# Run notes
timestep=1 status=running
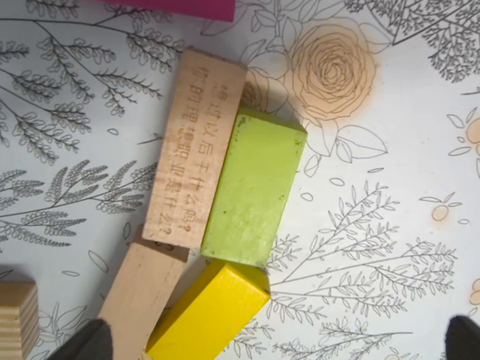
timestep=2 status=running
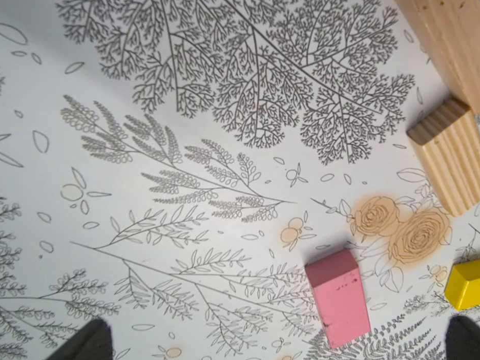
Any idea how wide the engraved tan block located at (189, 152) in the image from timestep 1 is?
2.4cm.
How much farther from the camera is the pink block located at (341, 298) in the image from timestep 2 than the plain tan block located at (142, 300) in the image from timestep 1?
4.9cm.
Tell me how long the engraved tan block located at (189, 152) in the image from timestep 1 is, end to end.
7.5cm.
